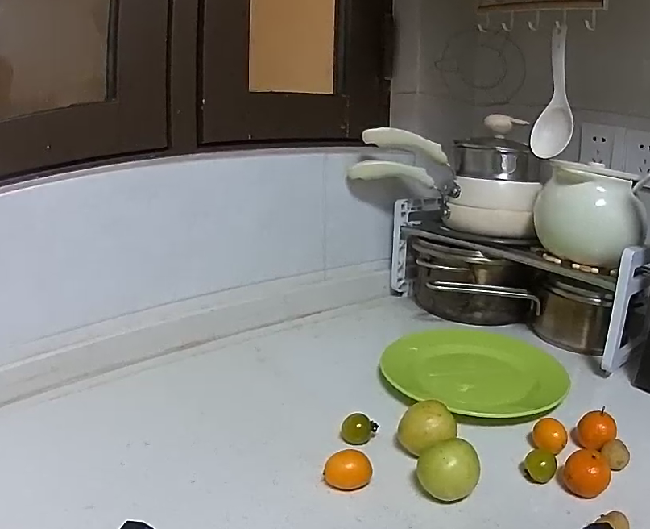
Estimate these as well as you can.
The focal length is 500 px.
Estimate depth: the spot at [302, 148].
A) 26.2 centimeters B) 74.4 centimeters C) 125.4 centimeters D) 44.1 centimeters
B
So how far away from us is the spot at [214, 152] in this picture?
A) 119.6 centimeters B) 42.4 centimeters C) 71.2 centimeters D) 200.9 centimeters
C
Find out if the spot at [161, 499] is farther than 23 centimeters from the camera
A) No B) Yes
B
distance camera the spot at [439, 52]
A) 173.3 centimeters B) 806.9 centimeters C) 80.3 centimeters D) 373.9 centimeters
C
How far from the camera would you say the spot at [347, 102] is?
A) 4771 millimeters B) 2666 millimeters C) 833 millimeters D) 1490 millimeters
C
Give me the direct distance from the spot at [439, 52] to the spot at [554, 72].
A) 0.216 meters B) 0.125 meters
A
